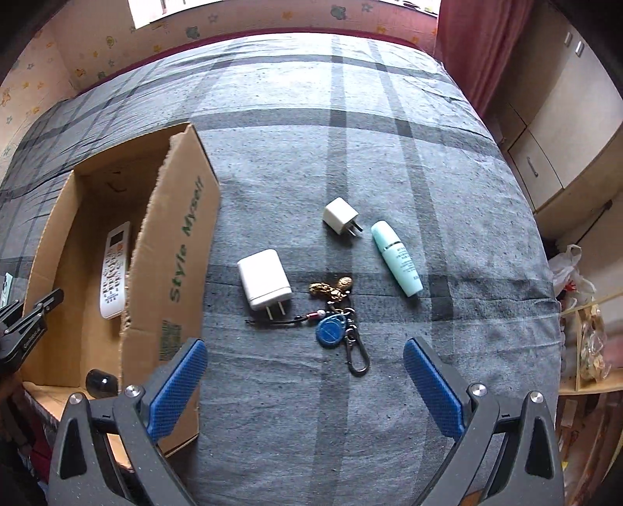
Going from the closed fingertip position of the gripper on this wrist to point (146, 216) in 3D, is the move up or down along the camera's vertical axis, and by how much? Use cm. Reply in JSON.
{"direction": "up", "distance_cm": 7.5}

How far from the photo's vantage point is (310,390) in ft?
0.679

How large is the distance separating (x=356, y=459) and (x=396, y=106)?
1.817ft

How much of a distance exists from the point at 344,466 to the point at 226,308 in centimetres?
20.5

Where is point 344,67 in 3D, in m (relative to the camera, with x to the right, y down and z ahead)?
(0.090, -0.485, 0.417)

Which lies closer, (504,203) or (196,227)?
(196,227)

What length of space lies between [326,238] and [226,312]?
0.442ft

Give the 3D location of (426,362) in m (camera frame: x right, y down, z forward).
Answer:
(0.050, 0.039, 0.087)

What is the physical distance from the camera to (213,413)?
195mm

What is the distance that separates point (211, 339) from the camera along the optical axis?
0.223 meters

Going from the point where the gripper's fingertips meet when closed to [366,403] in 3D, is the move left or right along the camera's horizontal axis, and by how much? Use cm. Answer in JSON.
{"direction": "right", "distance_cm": 5.6}

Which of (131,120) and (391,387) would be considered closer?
(391,387)

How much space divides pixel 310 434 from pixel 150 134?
1.126 ft

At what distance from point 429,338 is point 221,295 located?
0.223 metres

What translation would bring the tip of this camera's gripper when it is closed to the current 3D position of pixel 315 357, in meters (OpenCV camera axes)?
(0.007, 0.046, 0.090)

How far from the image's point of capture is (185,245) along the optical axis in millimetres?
195

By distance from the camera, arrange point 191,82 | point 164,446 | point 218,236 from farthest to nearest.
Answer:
point 191,82 → point 218,236 → point 164,446

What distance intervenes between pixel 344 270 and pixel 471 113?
51.6cm

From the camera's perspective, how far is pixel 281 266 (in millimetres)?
234

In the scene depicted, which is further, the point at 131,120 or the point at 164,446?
the point at 131,120

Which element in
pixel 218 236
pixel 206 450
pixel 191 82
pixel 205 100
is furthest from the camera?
pixel 191 82

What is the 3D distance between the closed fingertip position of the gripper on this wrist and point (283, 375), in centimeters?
10.7

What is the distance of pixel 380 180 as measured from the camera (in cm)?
29.5

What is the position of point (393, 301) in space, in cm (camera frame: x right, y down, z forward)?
(9.0, 3.3, 23.7)

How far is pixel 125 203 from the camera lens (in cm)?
27.6

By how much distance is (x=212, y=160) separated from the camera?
307mm

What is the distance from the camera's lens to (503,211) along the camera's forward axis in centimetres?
27.4
